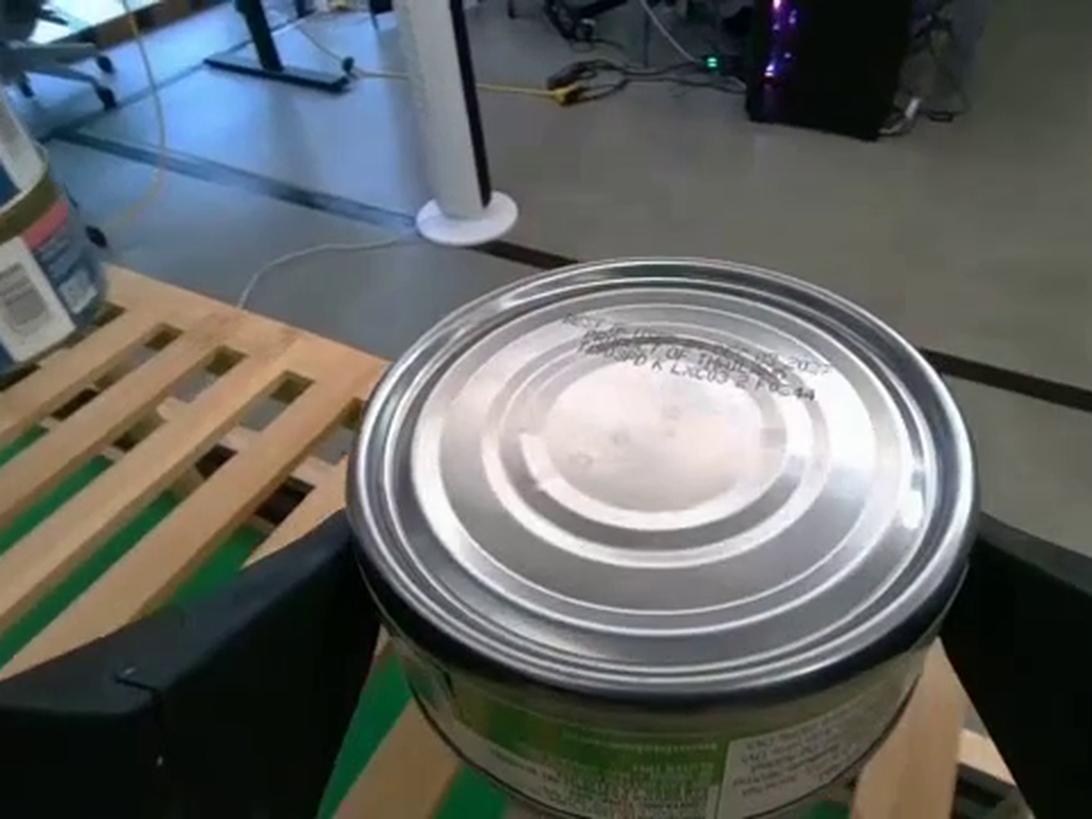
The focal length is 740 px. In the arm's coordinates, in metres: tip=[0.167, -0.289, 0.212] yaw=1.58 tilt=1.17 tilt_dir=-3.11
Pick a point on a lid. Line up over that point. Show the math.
Lid: pixel (665, 492)
Spot straight below the gripper: (658, 536)
Gap right in the image ~ 0.000 m
Gap up in the image ~ -0.009 m (measured in the arm's xy plane; from this camera angle, the point appears above the landing spot)
Image right, in the arm's axes = (cos(yaw), sin(yaw)) = (cos(1.58), sin(1.58)) = (-0.009, 1.000)
Image up, in the arm's axes = (-sin(yaw), cos(yaw)) = (-1.000, -0.009)
Move = gap right * image right + gap up * image up = 0.000 * (-0.009, 1.000) + (-0.009) * (-1.000, -0.009) = (0.009, 0.000) m
Goal = tip + move = (0.167, -0.289) + (0.009, 0.000) = (0.176, -0.289) m
Distance to move = sqrt(0.009**2 + 0.000**2) = 0.009 m
Lined up to begin with (within 0.02 m)? 0.009 < 0.02, so yes
